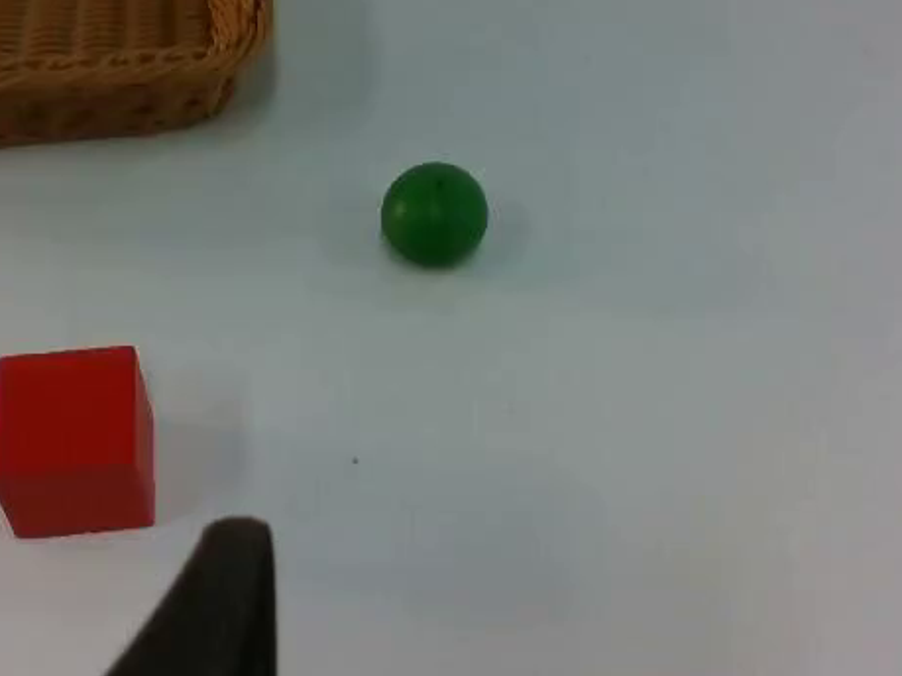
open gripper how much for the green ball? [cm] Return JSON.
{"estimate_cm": 4.5}
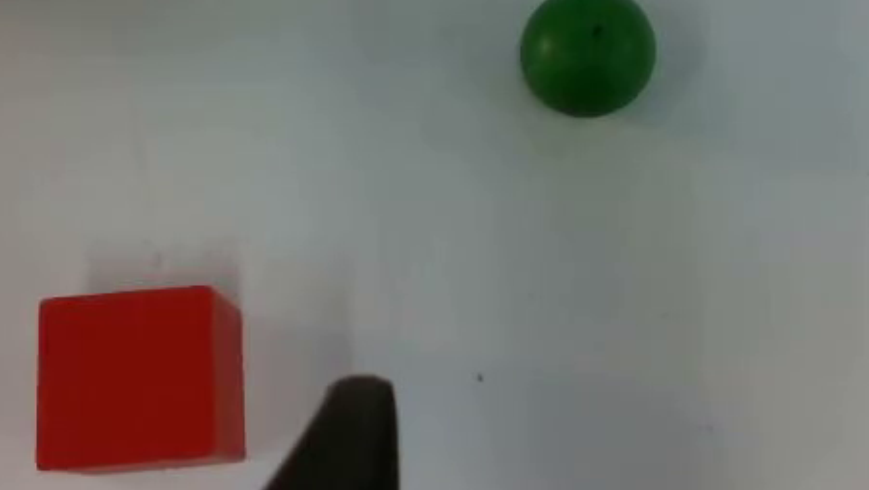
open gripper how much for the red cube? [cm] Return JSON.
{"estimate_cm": 6.2}
